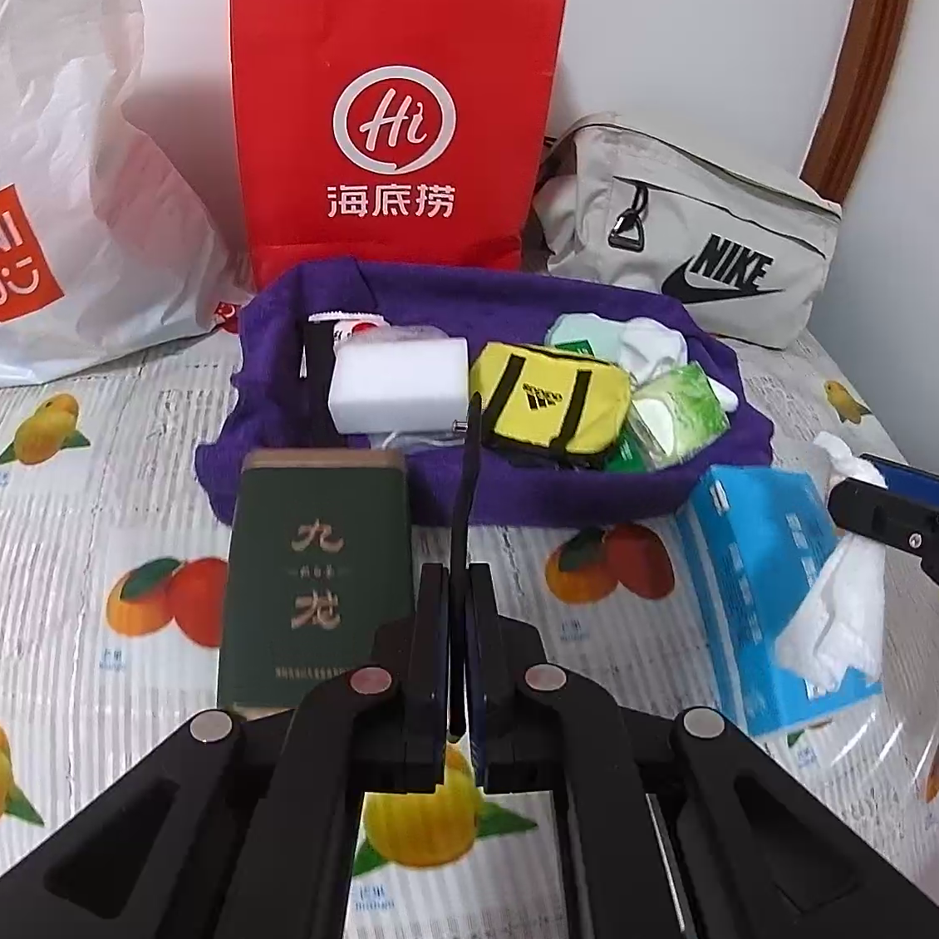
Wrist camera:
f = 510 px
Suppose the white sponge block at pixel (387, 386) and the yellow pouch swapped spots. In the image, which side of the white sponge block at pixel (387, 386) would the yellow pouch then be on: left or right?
Left
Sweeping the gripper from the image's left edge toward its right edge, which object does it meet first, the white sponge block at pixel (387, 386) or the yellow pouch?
The white sponge block
